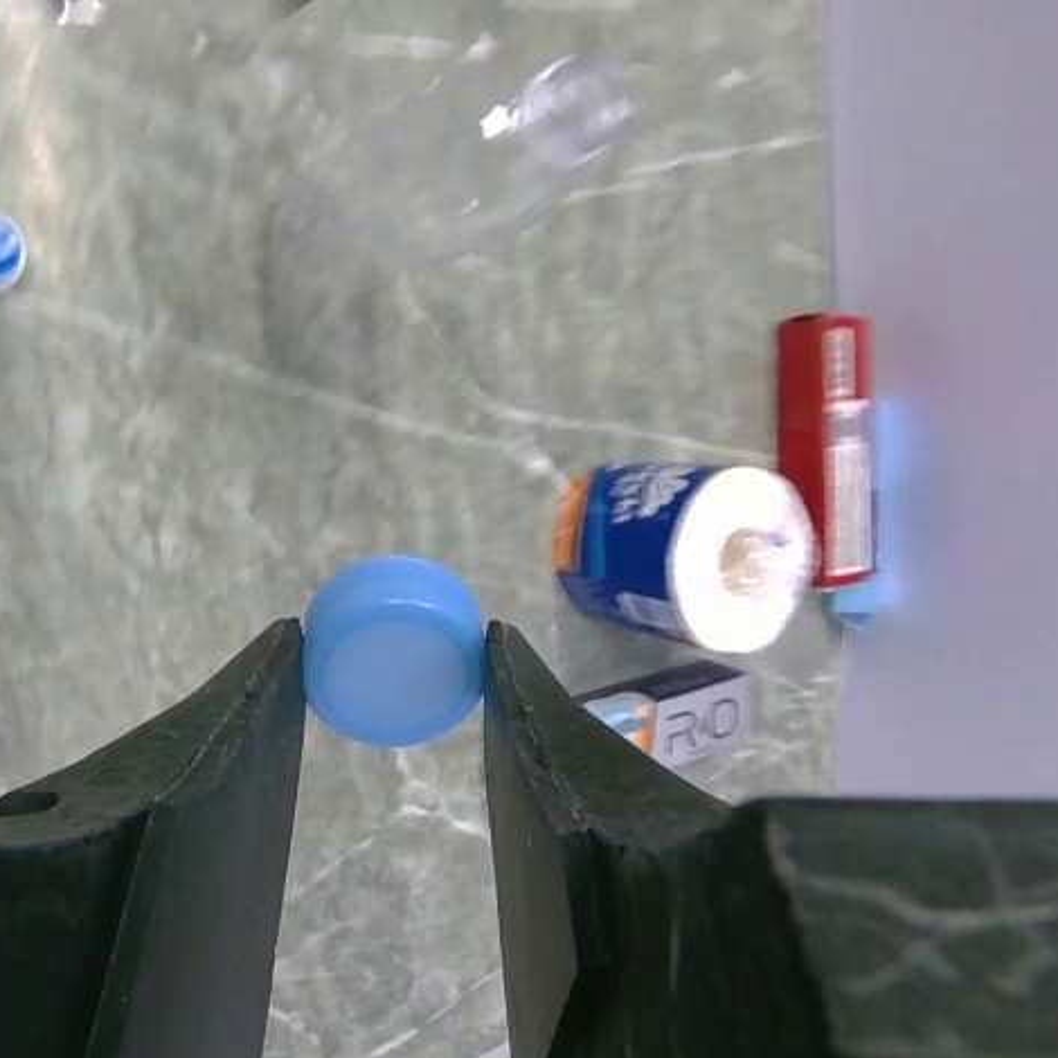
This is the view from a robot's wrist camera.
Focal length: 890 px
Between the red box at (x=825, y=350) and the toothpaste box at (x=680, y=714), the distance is 26 cm.
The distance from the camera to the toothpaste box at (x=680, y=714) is 56 cm.
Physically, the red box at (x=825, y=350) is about 19 cm in length.
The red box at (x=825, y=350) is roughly 6 cm across.
